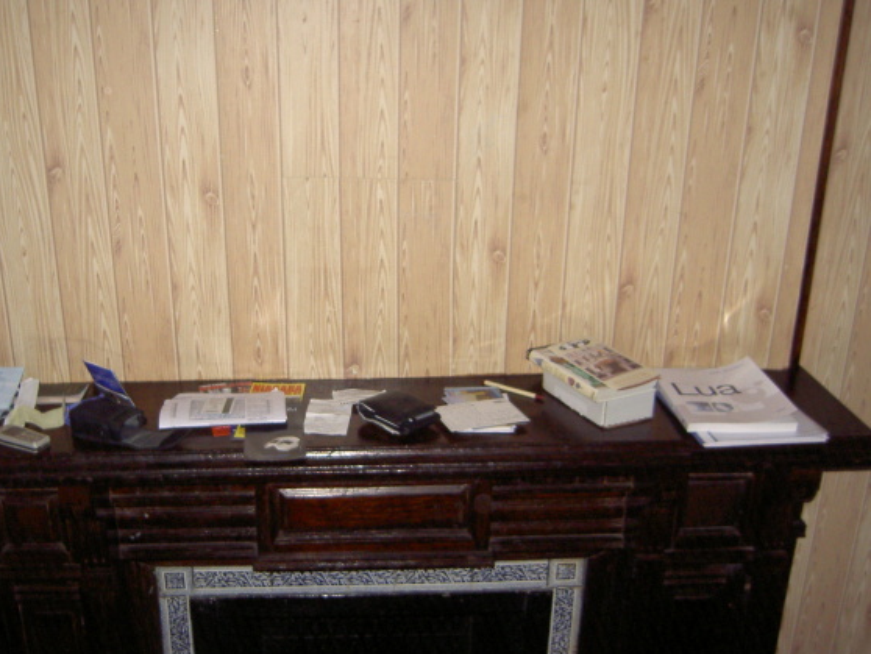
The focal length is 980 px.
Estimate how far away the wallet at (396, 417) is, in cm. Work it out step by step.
Endpoints: (364, 398), (426, 428)
Physical size ≈ 12.1 cm
Size in pixels = √((426 - 364)² + (428 - 398)²) = 69 px
Distance = focal length × physical size / size in pixels = 980 × 12.1 / 69 = 171.9 cm
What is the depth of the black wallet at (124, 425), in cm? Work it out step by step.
Endpoints: (67, 423), (180, 432)
Physical size ≈ 19.6 cm
Size in pixels = √((180 - 67)² + (432 - 423)²) = 113 px
Distance = focal length × physical size / size in pixels = 980 × 19.6 / 113 = 170.0 cm
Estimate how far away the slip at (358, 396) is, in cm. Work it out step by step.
Endpoints: (332, 391), (385, 391)
Physical size ≈ 10.0 cm
Size in pixels = 385 - 332 = 53 px
Distance = focal length × physical size / size in pixels = 980 × 10.0 / 53 = 184.9 cm
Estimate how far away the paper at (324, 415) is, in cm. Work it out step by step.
Endpoints: (304, 417), (350, 417)
Physical size ≈ 8.3 cm
Size in pixels = 350 - 304 = 46 px
Distance = focal length × physical size / size in pixels = 980 × 8.3 / 46 = 176.8 cm
